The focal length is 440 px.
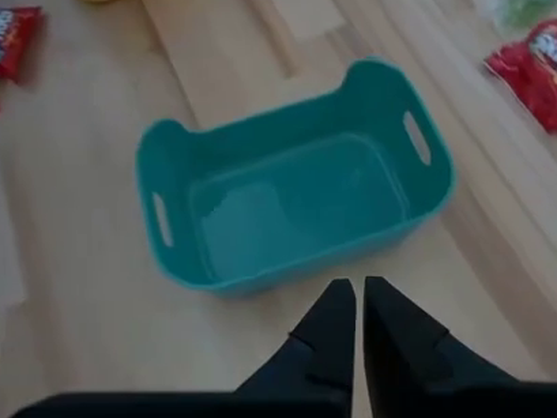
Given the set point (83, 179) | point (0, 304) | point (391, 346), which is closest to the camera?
point (391, 346)

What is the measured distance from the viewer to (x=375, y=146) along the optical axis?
28.7 centimetres

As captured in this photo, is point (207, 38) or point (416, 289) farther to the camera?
point (207, 38)

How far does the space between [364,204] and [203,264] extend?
0.343 feet

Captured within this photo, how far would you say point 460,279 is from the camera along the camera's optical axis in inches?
9.92

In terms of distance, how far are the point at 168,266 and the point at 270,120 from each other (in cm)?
10.9

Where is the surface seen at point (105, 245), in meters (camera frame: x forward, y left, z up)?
(0.285, 0.109, -0.023)

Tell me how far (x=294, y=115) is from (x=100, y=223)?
0.143 meters

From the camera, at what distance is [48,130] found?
1.073ft

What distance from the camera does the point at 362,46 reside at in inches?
12.94

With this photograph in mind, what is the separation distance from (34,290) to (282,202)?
162 millimetres

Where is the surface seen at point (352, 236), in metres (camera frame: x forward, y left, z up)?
(0.266, -0.045, -0.017)

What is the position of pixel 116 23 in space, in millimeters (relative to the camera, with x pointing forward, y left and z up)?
(363, 129, 148)

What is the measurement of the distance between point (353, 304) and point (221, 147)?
0.204 m

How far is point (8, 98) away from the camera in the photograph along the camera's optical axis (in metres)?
0.343

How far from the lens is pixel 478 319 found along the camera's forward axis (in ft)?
0.793

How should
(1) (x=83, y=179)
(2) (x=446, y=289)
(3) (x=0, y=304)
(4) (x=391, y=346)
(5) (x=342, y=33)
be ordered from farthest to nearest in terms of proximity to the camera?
(5) (x=342, y=33) > (1) (x=83, y=179) > (3) (x=0, y=304) > (2) (x=446, y=289) > (4) (x=391, y=346)

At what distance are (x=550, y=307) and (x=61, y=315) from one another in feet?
0.936

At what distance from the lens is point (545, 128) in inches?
11.17

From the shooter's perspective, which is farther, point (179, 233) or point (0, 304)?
point (0, 304)

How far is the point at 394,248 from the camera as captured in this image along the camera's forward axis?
0.864 ft

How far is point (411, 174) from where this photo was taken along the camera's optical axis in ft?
0.847

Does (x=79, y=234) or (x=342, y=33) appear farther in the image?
(x=342, y=33)
